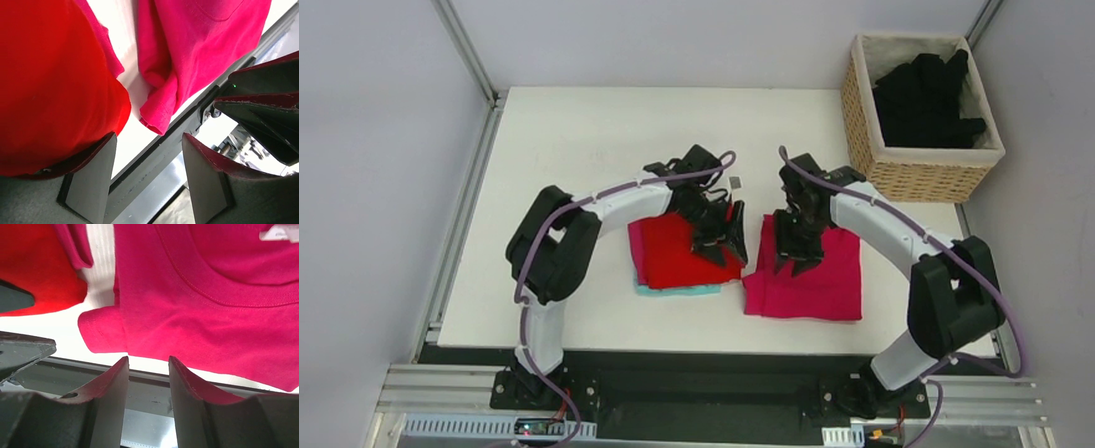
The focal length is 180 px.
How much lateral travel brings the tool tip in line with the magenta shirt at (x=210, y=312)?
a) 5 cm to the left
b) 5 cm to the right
b) 5 cm to the right
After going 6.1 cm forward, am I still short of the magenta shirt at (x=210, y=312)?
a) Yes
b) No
b) No
